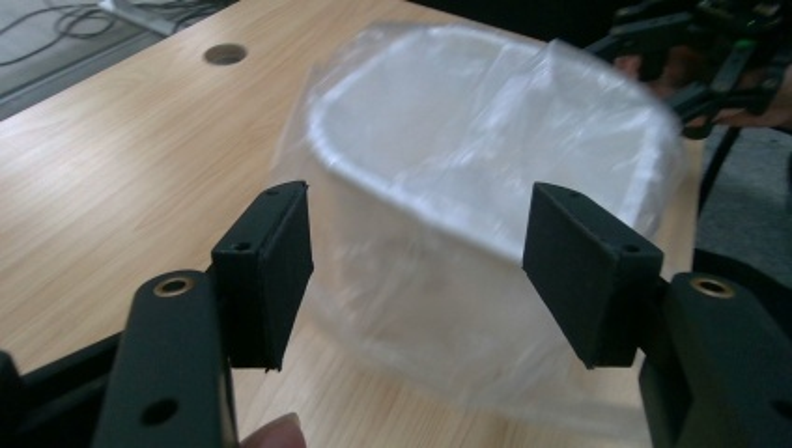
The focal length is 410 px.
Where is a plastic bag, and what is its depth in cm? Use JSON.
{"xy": [452, 112], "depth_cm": 17.8}
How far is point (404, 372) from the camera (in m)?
0.254
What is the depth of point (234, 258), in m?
0.075
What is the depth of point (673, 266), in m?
0.315
